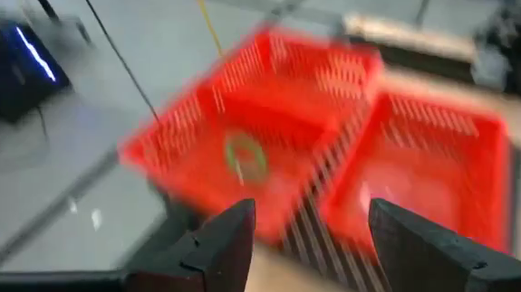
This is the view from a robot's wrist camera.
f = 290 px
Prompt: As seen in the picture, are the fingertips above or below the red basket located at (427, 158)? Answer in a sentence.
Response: The fingertips appear below the red basket located at (427, 158) in the picture.

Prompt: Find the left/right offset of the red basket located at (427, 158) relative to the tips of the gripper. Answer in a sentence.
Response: It's 0.124 m to the right.

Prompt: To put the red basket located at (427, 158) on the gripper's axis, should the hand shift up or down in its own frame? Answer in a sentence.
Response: It's down in the gripper's frame.

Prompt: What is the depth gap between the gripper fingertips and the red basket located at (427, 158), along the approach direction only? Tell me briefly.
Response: Roughly 0.166 m ahead of the tips.

